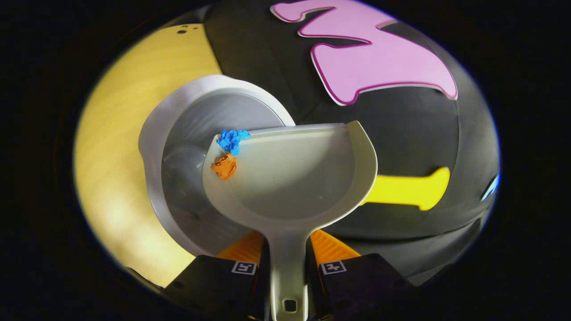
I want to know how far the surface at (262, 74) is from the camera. 324 millimeters.
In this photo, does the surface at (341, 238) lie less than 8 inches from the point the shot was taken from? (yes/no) No.
